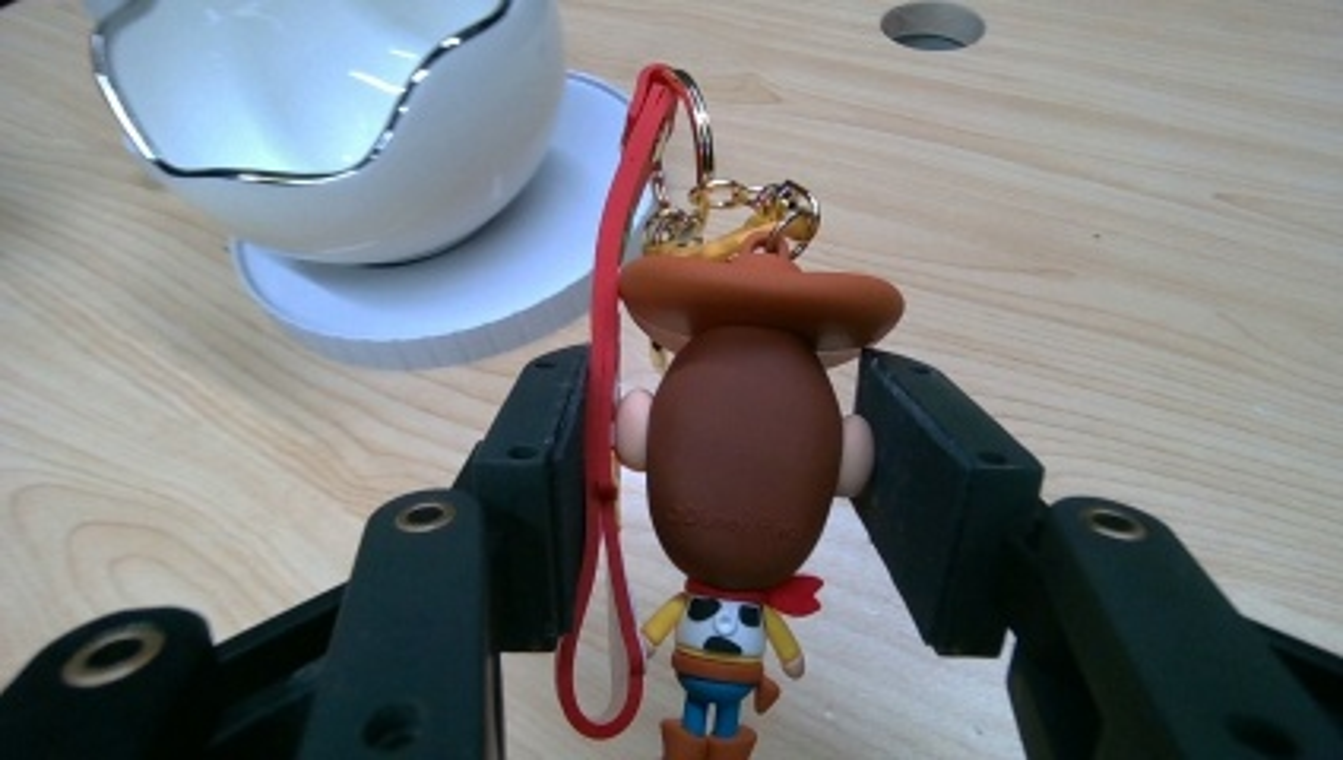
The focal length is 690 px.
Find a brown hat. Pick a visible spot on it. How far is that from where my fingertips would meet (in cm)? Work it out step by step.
Where the fingertips would meet: pixel (724, 419), depth: about 11.2 cm
Brown hat: pixel (688, 296), depth: about 8.7 cm
Ahead = object depth - fingertip depth = 8.7 - 11.2 = -2.5 cm
Right of the fingertips: about -0.6 cm
Down from the fingertips: about -1.7 cm
Total distance = sqrt(ahead^2 + right^2 + down^2) = sqrt((-2.5)^2 + (-0.6)^2 + (-1.7)^2) = 3.1 cm
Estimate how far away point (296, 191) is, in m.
0.184
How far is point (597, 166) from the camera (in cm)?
26.9
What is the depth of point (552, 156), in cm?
27.6
